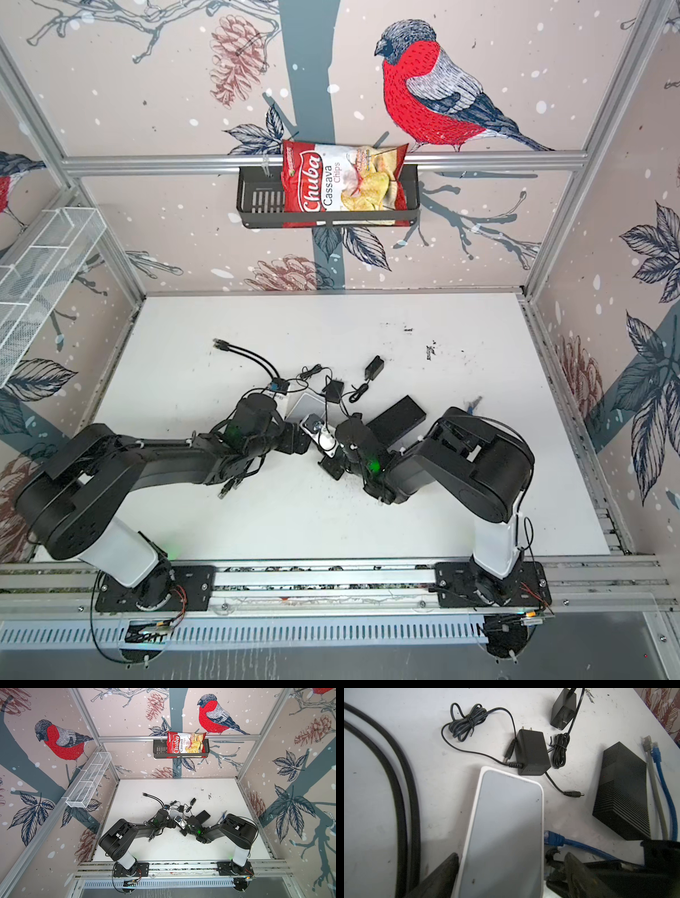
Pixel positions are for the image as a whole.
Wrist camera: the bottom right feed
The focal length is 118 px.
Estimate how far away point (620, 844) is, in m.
0.168
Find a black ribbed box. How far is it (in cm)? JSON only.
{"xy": [622, 789], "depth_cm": 16.8}
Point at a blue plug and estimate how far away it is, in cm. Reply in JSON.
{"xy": [553, 838], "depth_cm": 12.2}
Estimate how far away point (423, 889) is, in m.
0.061
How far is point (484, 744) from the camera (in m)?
0.153
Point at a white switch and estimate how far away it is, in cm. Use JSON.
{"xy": [503, 826], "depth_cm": 10.5}
